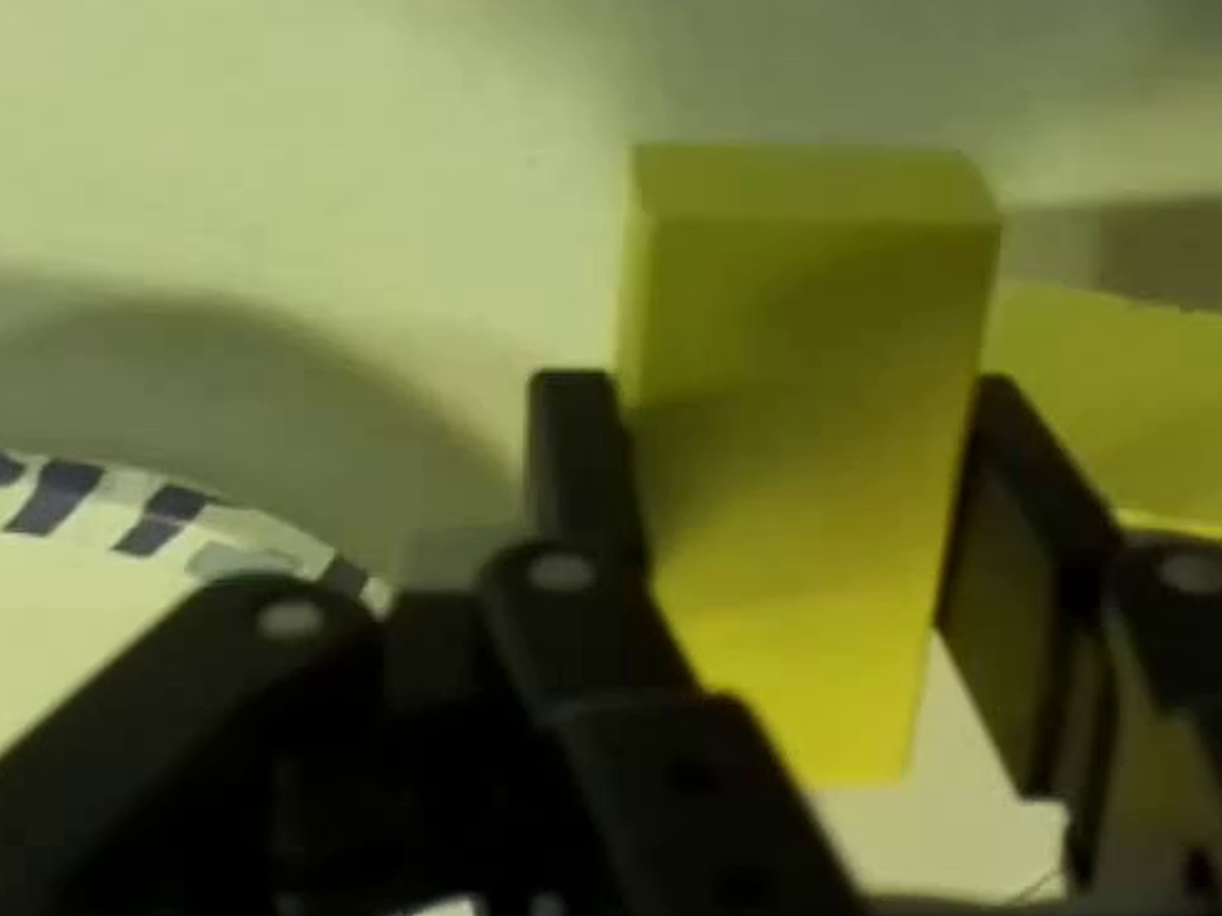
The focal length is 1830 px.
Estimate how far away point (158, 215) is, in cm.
23.4
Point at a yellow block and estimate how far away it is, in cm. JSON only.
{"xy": [805, 250], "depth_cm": 15.0}
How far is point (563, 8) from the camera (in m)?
0.21
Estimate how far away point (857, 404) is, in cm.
15.6
